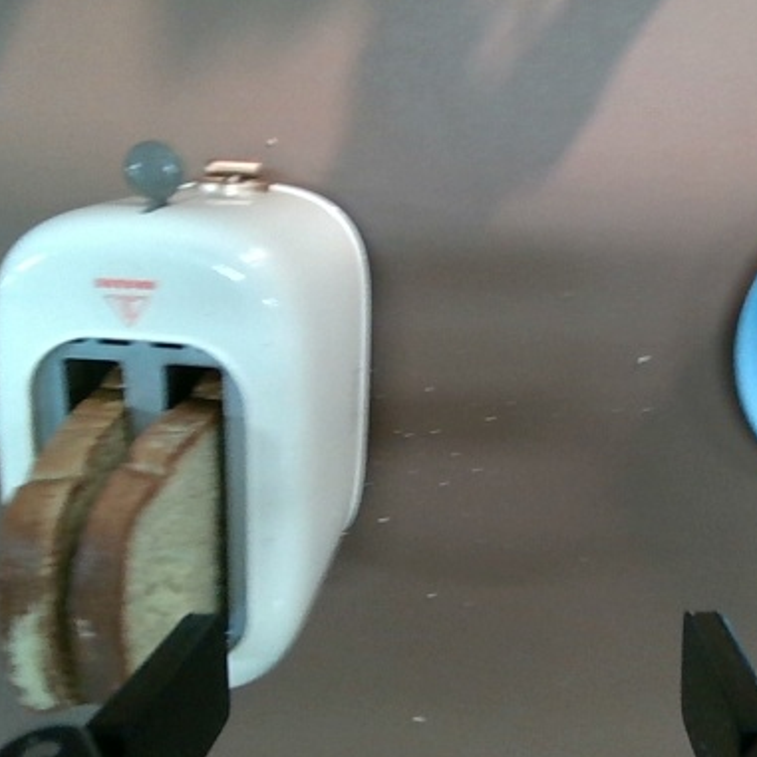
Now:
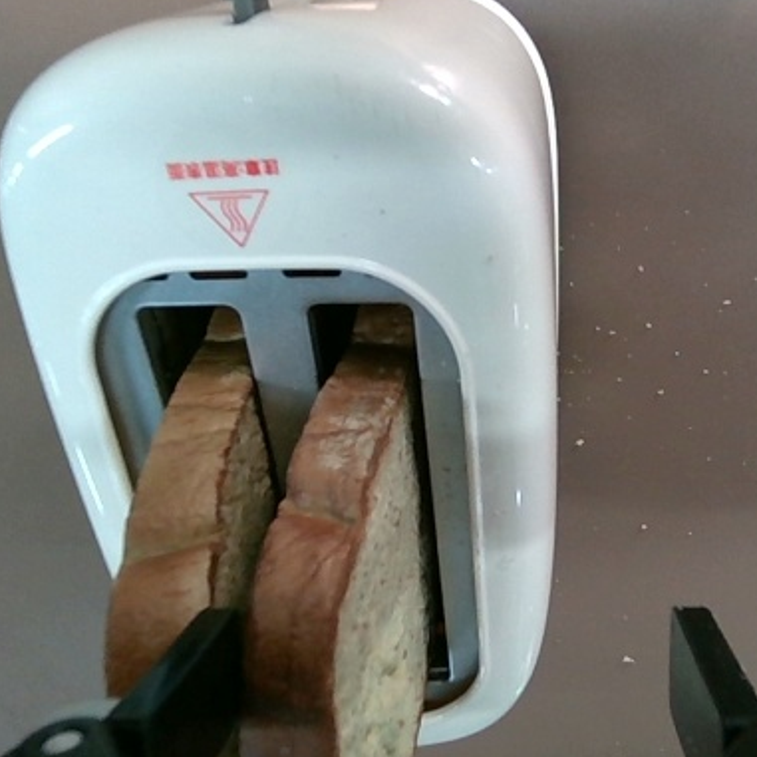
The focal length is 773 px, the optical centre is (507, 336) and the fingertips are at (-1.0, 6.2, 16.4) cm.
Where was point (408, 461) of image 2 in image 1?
[211, 466]
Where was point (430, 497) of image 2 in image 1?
[225, 498]
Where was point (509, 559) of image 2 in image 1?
[271, 541]
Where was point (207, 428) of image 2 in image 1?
[90, 425]
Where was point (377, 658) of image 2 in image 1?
[165, 572]
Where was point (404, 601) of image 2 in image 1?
[194, 553]
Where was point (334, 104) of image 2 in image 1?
[190, 257]
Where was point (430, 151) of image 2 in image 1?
[238, 285]
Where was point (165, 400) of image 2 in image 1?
[69, 412]
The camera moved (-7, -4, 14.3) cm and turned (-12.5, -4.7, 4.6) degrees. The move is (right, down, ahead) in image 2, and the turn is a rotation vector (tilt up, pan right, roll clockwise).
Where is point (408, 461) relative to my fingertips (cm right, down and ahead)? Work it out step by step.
In image 1: (211, 466)
Lens distortion: small
With the camera's turn undone = (211, 466) rotated by (12.5, 4.7, -4.6) degrees = (290, 315)
Parallax in y = 315 - 461 = -146 px
Pixels from centre = 315 - 336 = -21 px
Depth = (focal length * move down - pixels from centre * move ahead) / parallax = (773 * (-4) - (-21) * 14.3) / (-146) = (-3092 - (-300.3)) / (-146) = -2791.7 / (-146) = 19.1 cm
Right of the camera = (x - centre x) * depth / focal length = (408 - 507) * 19.1 / 773 = -2.4 cm
Down from the camera = (y - centre y) * depth / focal length = (461 - 336) * 19.1 / 773 = 3.1 cm
Offset = (right, down, depth) - fingertips = (-2.4, 3.1, 19.1) - (-1.0, 6.2, 16.4) = (-1.4, -3.1, 2.7) cm
Between the fingers? no
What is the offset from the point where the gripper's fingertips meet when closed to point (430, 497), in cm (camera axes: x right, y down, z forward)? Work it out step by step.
In image 1: (225, 498)
Lens distortion: small
With the camera's turn undone = (225, 498) rotated by (12.5, 4.7, -4.6) degrees = (307, 344)
Parallax in y = 344 - 497 = -153 px
Pixels from centre = 344 - 336 = 8 px
Depth = (focal length * move down - pixels from centre * move ahead) / parallax = (773 * (-4) - 8 * 14.3) / (-153) = (-3092 - 114.4) / (-153) = -3206.4 / (-153) = 21.0 cm
Right of the camera = (x - centre x) * depth / focal length = (430 - 507) * 21.0 / 773 = -2.1 cm
Down from the camera = (y - centre y) * depth / focal length = (497 - 336) * 21.0 / 773 = 4.4 cm
Offset = (right, down, depth) - fingertips = (-2.1, 4.4, 21.0) - (-1.0, 6.2, 16.4) = (-1.1, -1.8, 4.6) cm
Between the fingers? no
